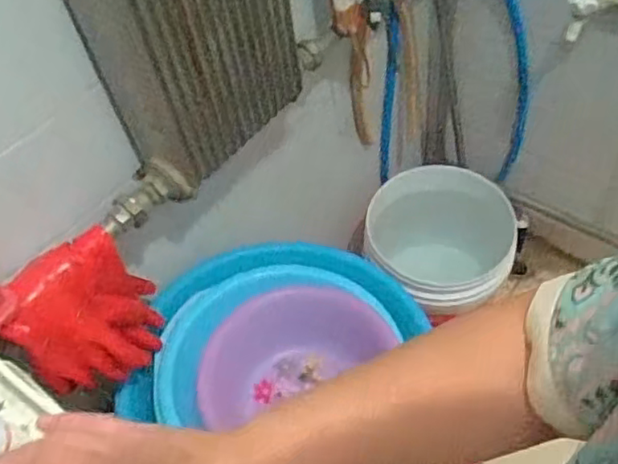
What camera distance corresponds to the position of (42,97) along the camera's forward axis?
0.771 meters

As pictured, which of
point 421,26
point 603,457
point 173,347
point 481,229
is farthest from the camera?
point 481,229

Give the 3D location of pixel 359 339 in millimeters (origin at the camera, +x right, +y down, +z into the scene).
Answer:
(84, 178, 1061)

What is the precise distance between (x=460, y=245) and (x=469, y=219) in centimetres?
6.2

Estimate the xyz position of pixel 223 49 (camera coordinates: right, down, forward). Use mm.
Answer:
(-104, -224, 796)

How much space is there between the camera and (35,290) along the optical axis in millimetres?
744

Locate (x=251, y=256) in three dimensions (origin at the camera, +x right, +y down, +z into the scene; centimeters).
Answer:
(-9.4, 3.9, 105.9)

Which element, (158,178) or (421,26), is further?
(421,26)

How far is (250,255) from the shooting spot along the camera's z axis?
1.061m

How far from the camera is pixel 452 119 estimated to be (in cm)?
145.3

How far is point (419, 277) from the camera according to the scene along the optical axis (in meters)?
1.424

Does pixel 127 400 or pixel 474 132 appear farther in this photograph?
pixel 474 132

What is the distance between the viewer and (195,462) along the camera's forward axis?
376mm

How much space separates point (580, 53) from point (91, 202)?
2.710ft

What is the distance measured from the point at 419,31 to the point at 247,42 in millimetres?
462

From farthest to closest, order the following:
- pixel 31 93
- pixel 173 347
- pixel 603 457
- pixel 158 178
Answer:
pixel 173 347 → pixel 158 178 → pixel 31 93 → pixel 603 457

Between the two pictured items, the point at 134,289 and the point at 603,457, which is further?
the point at 134,289

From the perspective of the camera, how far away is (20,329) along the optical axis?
2.423ft

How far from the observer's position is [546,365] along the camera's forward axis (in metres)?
0.350

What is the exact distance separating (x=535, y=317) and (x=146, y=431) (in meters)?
0.242

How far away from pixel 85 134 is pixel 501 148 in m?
1.040

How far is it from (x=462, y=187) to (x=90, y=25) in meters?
0.877

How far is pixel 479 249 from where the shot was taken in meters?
1.430
